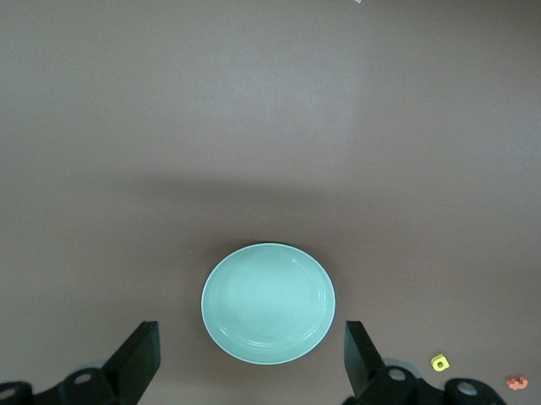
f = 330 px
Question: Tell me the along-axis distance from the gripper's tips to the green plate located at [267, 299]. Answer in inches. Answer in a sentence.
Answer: The fingertips would draw level with the green plate located at [267, 299] after a forward move of 13.0in.

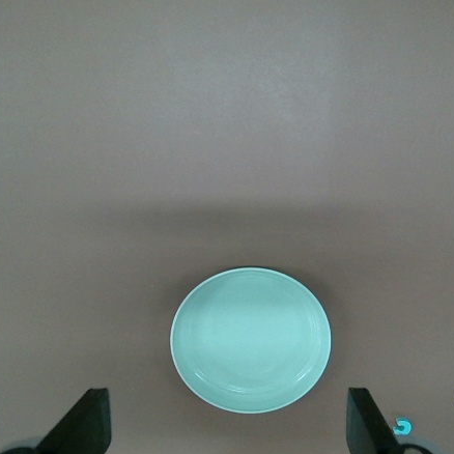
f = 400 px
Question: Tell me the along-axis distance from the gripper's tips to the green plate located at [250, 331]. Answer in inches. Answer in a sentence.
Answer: The fingertips would draw level with the green plate located at [250, 331] after a forward move of 13.6in.

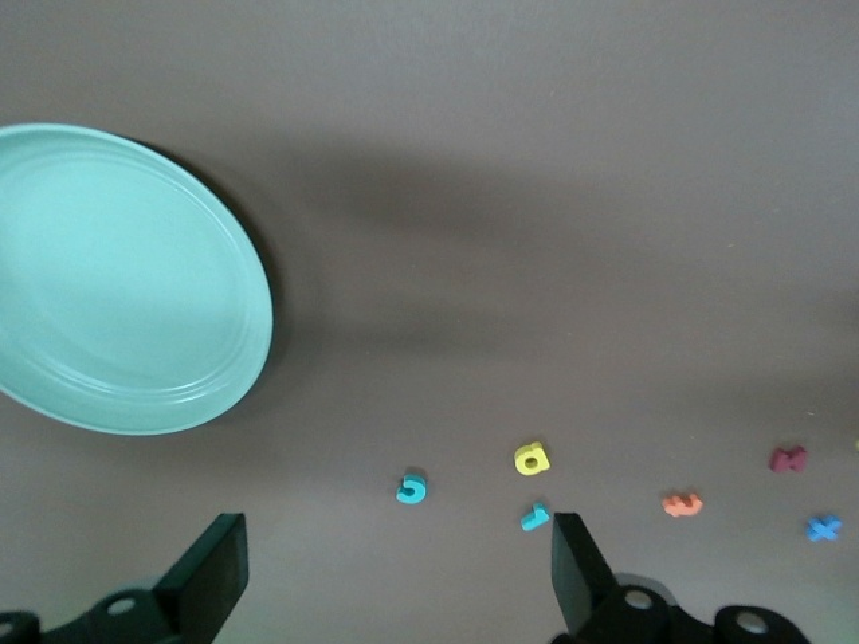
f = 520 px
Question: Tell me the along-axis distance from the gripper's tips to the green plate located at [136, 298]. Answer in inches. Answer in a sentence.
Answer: The fingertips would draw level with the green plate located at [136, 298] after a forward move of 6.7in.

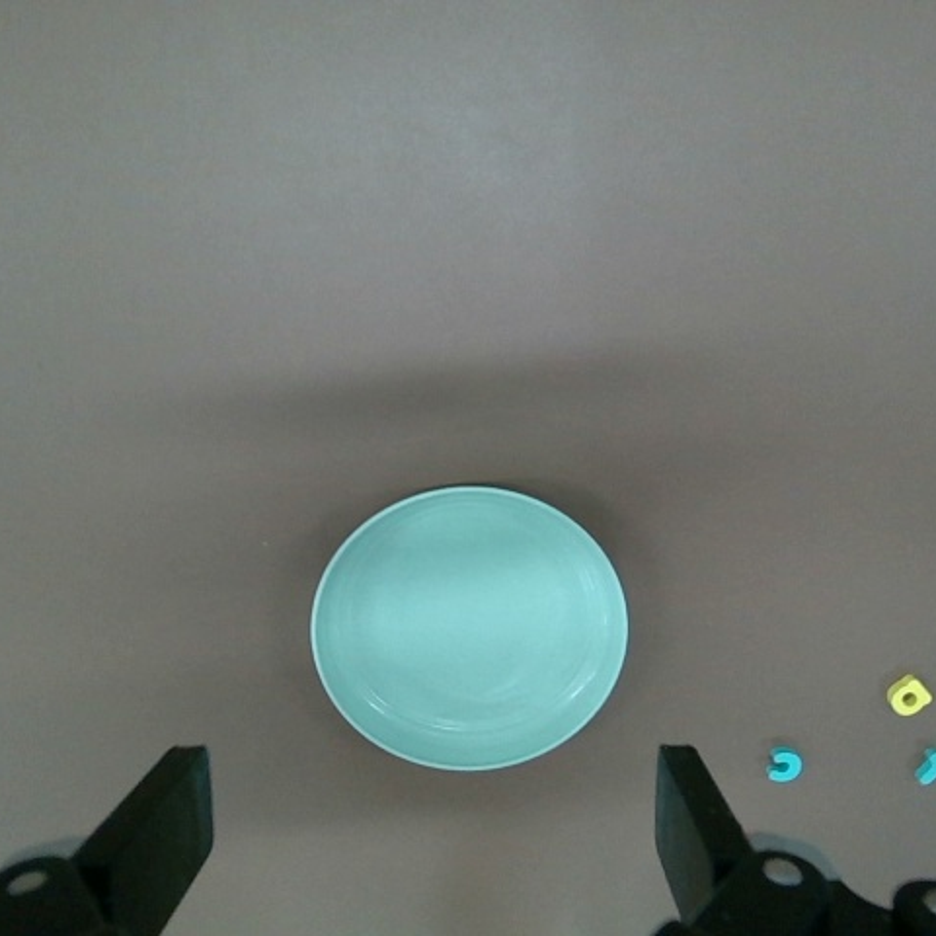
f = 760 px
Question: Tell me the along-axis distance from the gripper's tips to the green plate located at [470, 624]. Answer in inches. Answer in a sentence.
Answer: The fingertips would draw level with the green plate located at [470, 624] after a forward move of 12.8in.

